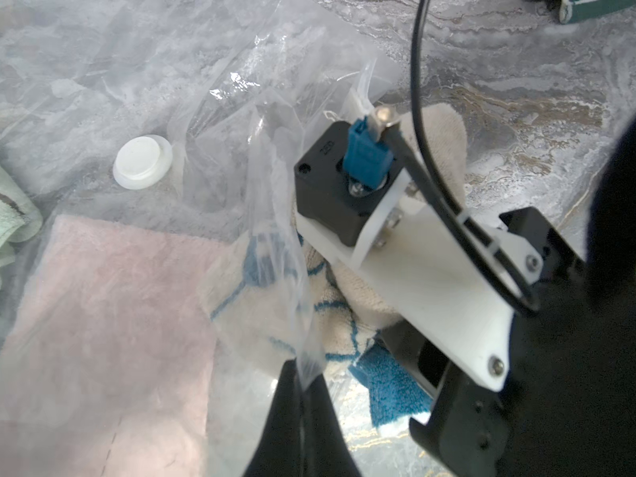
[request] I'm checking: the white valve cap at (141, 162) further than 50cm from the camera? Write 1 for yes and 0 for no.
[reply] 0
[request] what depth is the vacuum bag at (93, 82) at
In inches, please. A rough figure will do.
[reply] 10in
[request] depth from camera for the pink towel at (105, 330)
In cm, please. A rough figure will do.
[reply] 23cm
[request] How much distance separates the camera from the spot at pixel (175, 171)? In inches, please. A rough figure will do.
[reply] 10in
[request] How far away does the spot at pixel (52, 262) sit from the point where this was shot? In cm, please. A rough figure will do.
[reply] 23cm
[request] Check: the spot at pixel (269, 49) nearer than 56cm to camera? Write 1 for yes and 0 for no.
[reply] 1
